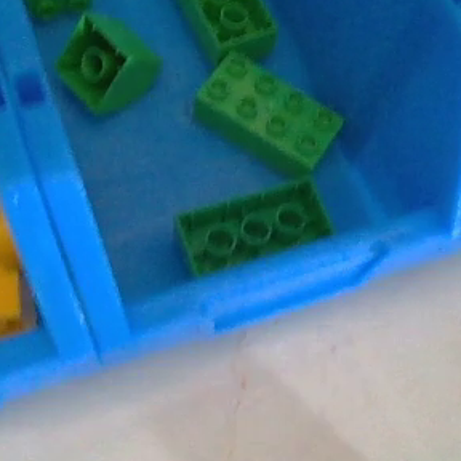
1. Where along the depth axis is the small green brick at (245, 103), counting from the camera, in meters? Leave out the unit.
0.29
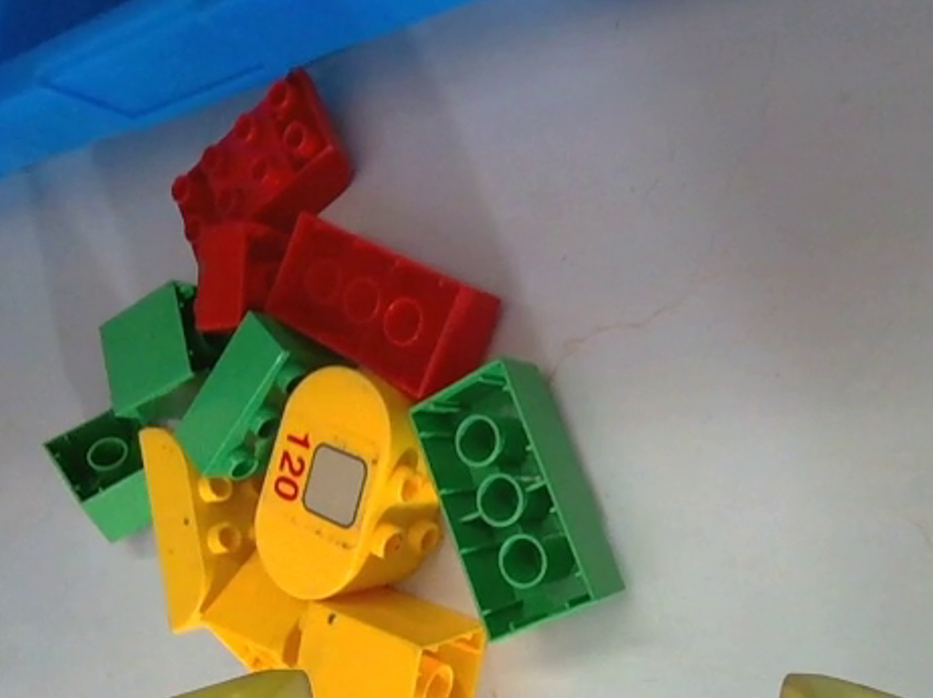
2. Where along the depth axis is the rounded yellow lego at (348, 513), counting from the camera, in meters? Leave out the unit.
0.20
